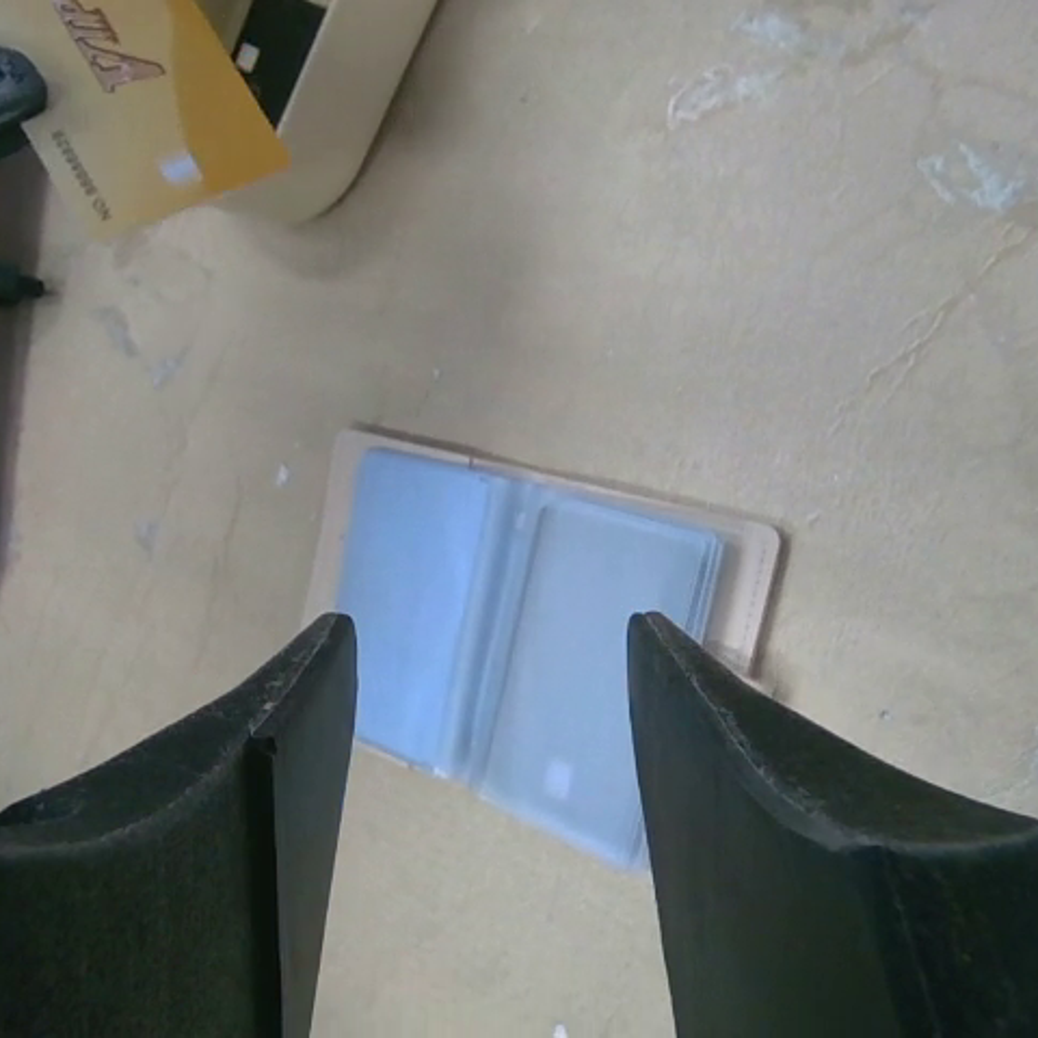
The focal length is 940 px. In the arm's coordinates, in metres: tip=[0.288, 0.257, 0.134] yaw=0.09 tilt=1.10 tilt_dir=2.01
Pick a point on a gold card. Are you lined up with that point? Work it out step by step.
Gold card: pixel (154, 135)
Spot straight below the gripper: (749, 627)
Gap right in the image ~ -0.100 m
Gap up in the image ~ 0.116 m
Image right, in the arm's axes = (cos(yaw), sin(yaw)) = (cos(0.09), sin(0.09)) = (0.996, 0.090)
Image up, in the arm's axes = (-sin(yaw), cos(yaw)) = (-0.090, 0.996)
Move = gap right * image right + gap up * image up = -0.100 * (0.996, 0.090) + 0.116 * (-0.090, 0.996) = (-0.110, 0.107) m
Goal = tip + move = (0.288, 0.257) + (-0.110, 0.107) = (0.178, 0.364) m
Distance to move = sqrt((-0.110)**2 + 0.107**2) = 0.153 m
Lined up (within 0.02 m)? 0.153 >= 0.02, so no
